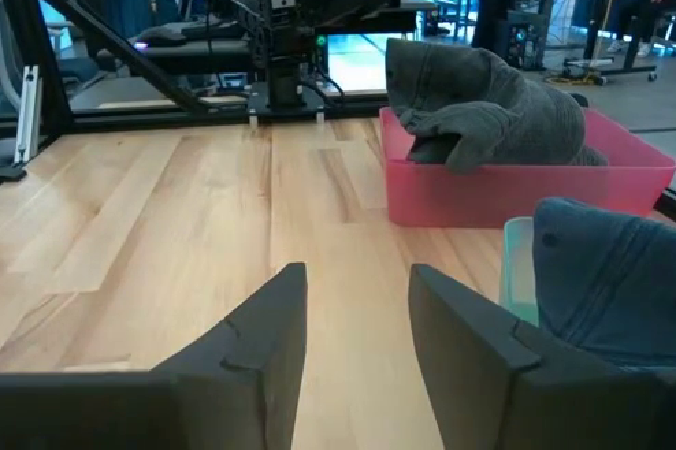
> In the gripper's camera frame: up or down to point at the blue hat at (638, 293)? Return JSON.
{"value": "down"}
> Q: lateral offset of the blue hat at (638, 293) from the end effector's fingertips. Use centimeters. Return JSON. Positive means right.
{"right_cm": 15.1}
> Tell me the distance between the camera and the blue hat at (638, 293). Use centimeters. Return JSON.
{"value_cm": 22.3}
